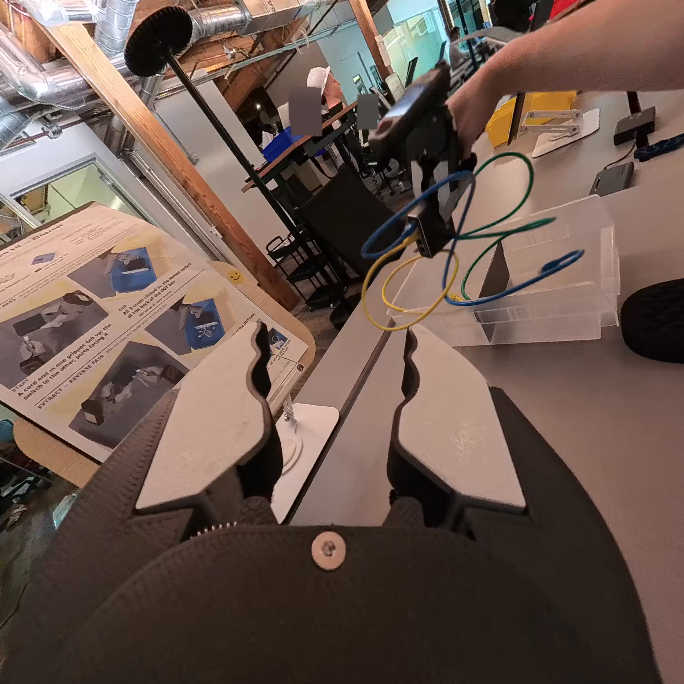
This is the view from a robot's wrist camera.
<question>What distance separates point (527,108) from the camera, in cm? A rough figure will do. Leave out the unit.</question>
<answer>112</answer>
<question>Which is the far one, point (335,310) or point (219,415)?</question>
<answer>point (335,310)</answer>
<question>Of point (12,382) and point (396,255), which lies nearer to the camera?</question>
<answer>point (12,382)</answer>
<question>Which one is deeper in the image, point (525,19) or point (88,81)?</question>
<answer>point (525,19)</answer>
